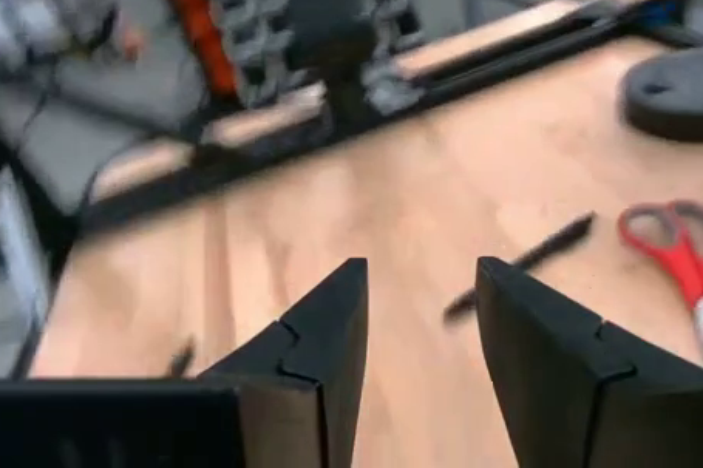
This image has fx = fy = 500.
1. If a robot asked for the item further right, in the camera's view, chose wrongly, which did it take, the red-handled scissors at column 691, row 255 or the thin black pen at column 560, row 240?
The thin black pen.
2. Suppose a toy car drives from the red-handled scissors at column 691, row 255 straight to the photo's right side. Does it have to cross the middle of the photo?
No.
